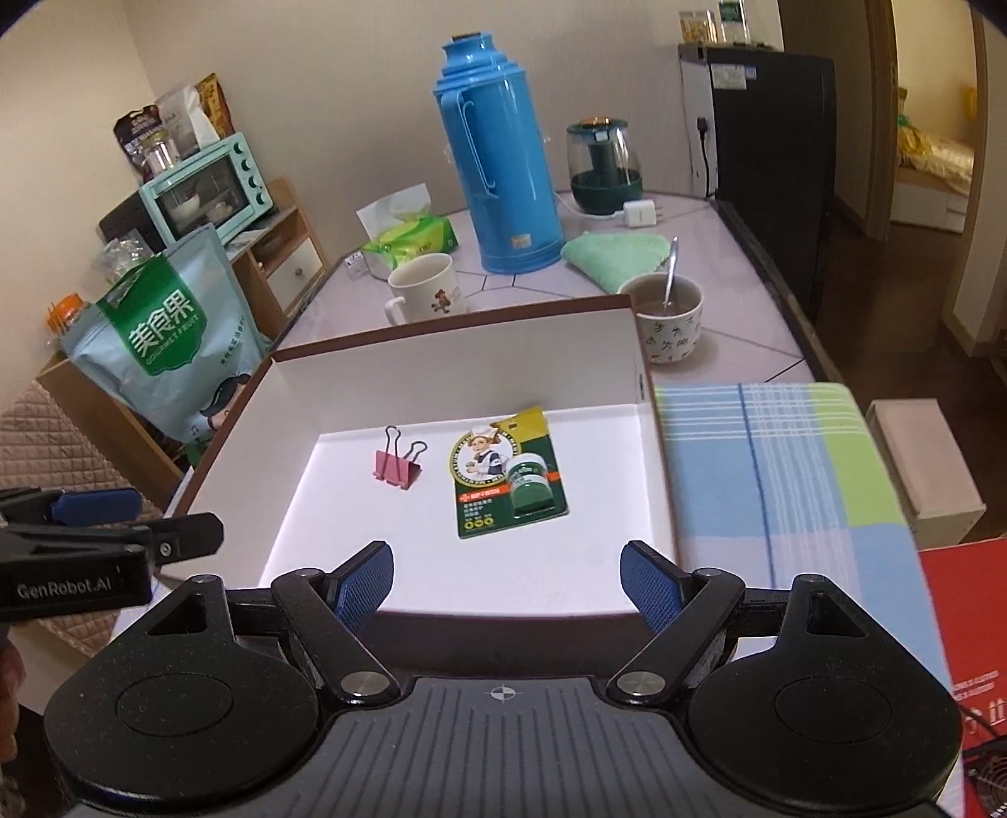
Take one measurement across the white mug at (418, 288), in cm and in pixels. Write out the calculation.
Physical size ≈ 8.0 cm
Endpoints: (391, 294), (457, 281)
Size in the image = √((457 - 391)² + (294 - 281)²) = 67 px
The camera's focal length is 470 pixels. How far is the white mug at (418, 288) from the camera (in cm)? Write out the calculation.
Distance = focal length × physical size / size in the image = 470 × 8.0 / 67 = 56.1 cm
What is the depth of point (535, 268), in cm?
64.4
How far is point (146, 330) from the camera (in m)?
0.34
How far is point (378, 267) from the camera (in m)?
0.73
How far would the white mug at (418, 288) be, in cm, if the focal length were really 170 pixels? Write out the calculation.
Distance = focal length × physical size / size in the image = 170 × 8.0 / 67 = 20.3 cm
